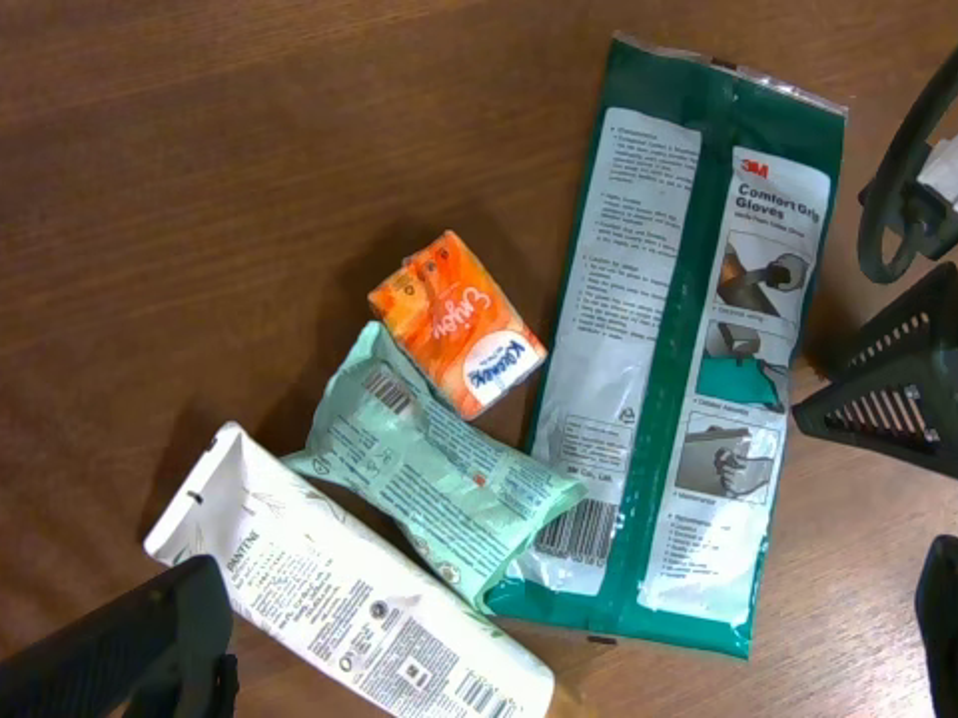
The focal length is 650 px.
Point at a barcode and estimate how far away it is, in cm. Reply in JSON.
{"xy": [571, 539], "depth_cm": 31.7}
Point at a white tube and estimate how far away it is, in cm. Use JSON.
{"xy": [328, 589], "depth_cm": 28.3}
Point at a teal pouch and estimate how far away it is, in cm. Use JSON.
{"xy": [713, 156], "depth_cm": 33.7}
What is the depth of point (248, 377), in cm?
30.7
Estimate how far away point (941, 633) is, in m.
0.09
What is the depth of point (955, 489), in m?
0.37
